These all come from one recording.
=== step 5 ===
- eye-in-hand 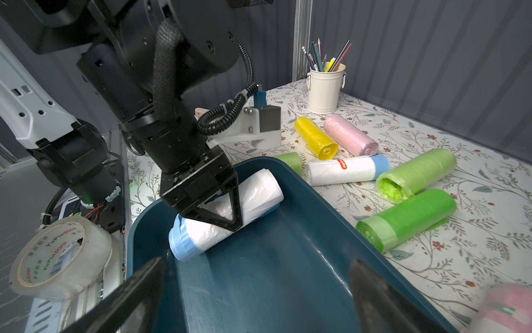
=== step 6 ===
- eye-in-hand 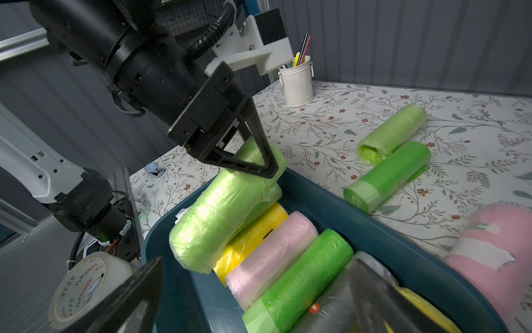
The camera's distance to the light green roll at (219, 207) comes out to 17.1cm.
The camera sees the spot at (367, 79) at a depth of 59.5cm.
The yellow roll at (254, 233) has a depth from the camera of 26.9cm.
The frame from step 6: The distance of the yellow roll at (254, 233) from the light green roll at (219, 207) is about 11.7cm.
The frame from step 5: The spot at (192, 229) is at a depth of 22.0cm.
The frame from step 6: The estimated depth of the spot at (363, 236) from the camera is 21.9cm.
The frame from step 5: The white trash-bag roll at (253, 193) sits 23.0cm from the camera.
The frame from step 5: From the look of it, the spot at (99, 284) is 27.6cm from the camera.
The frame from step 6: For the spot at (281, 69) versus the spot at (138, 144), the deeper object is the spot at (138, 144).
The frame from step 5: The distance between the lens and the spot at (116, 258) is 30.2cm.
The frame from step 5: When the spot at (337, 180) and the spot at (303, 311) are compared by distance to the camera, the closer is the spot at (303, 311).
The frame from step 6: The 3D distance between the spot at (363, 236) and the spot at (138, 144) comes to 72.9cm.
